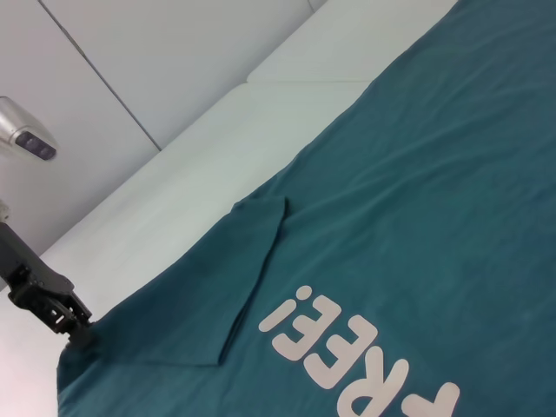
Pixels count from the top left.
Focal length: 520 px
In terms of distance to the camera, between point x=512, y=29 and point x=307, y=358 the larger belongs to point x=512, y=29.
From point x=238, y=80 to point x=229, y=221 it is 47.6 cm.
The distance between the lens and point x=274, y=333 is 40.2 cm.
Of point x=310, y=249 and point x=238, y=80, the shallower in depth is point x=310, y=249.
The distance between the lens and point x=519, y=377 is 27.9 cm.
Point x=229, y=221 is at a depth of 54.7 cm.
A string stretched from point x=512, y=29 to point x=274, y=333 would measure 40.0 cm.
